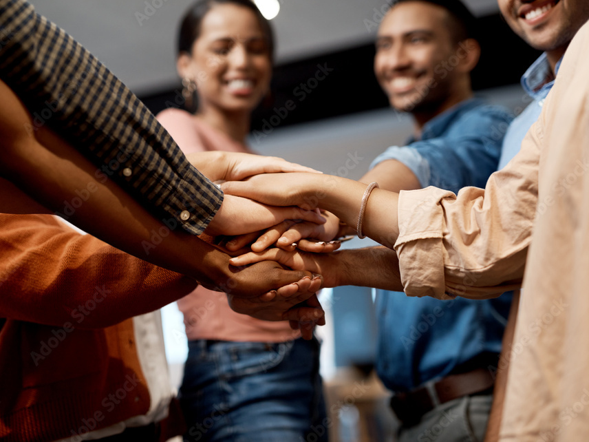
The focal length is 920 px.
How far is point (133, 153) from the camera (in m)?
1.06
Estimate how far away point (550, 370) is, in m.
0.91
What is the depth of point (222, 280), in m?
1.21
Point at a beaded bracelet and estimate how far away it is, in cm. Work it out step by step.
Pixel: (362, 208)
Edge pixels: (358, 235), (371, 182)
Apparent size = √((371 − 358)² + (235 − 182)²) = 55 px
Real size ≈ 7.2 cm
Distance = focal length × real size / apparent size = 920 × 7.2 / 55 = 120.4 cm
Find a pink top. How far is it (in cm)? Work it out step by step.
Pixel: (202, 299)
Edge pixels: (184, 111), (233, 340)
Apparent size = √((233 − 184)² + (340 − 111)²) = 234 px
Real size ≈ 37.9 cm
Distance = focal length × real size / apparent size = 920 × 37.9 / 234 = 149.0 cm
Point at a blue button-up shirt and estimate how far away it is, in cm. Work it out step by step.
Pixel: (427, 318)
Edge pixels: (423, 382), (466, 101)
Apparent size = √((466 − 423)² + (382 − 101)²) = 284 px
Real size ≈ 46.6 cm
Distance = focal length × real size / apparent size = 920 × 46.6 / 284 = 151.0 cm
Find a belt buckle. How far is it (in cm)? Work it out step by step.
Pixel: (414, 403)
Edge pixels: (395, 414), (435, 392)
Apparent size = √((435 − 395)² + (414 − 392)²) = 46 px
Real size ≈ 7.6 cm
Distance = focal length × real size / apparent size = 920 × 7.6 / 46 = 152.0 cm
